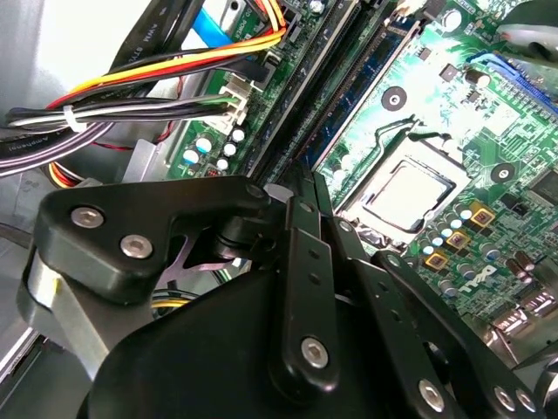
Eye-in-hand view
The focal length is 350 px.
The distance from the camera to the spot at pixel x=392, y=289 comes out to 0.095 m.
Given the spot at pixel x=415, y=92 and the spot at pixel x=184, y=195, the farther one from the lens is the spot at pixel x=415, y=92.
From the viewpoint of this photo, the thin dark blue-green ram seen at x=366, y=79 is 0.151 m away.
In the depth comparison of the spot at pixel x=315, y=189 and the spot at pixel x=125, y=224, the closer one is the spot at pixel x=125, y=224.
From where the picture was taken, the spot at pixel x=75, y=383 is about 0.210 m away.
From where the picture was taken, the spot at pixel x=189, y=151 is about 0.176 m away.
